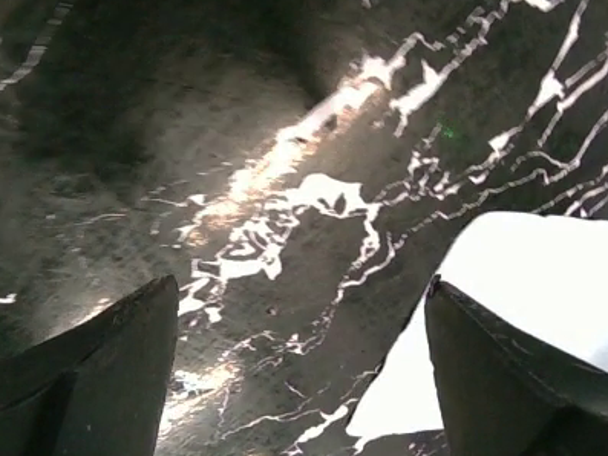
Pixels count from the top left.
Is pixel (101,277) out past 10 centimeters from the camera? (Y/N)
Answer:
Y
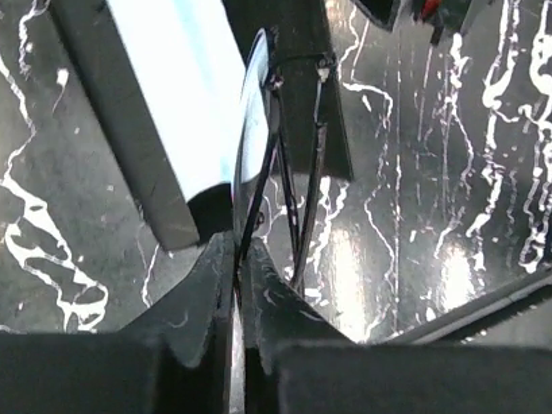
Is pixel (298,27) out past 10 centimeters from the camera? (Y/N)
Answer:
Y
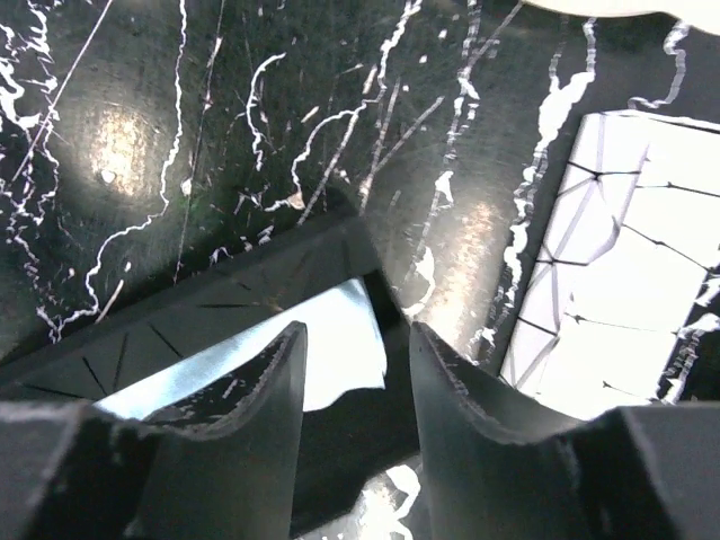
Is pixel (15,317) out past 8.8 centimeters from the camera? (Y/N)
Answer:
Y
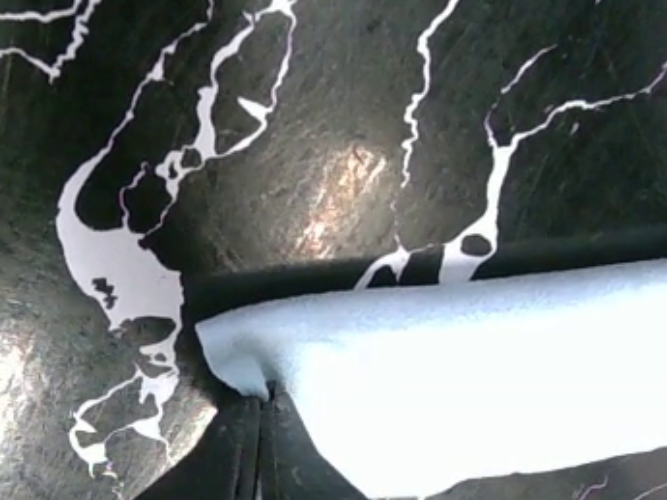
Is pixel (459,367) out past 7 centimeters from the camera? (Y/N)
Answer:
Y
